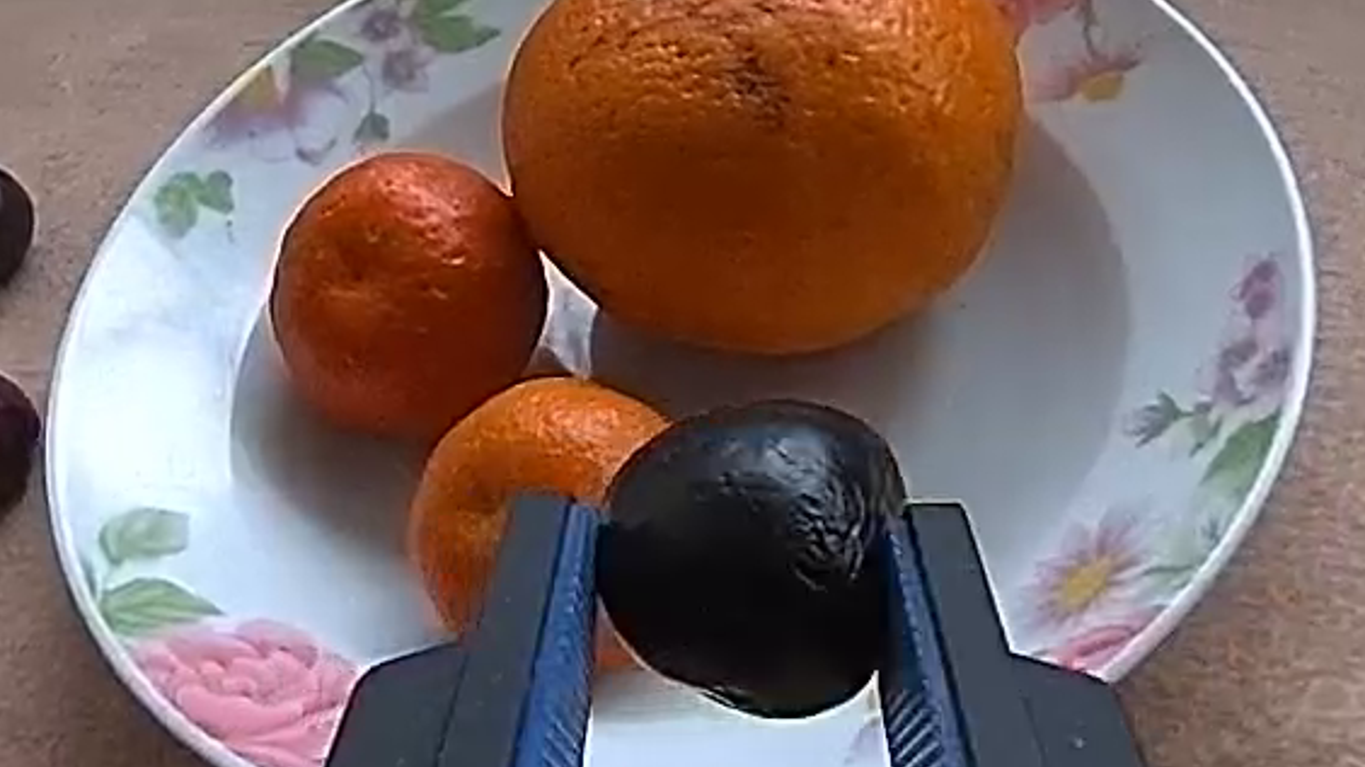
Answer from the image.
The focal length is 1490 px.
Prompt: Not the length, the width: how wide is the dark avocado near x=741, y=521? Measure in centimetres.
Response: About 2.3 centimetres

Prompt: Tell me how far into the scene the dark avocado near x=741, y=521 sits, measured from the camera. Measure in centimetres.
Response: About 11.4 centimetres

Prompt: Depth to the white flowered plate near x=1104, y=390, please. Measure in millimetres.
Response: About 192 millimetres

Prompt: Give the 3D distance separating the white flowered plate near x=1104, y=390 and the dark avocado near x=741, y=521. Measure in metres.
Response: About 0.092 metres

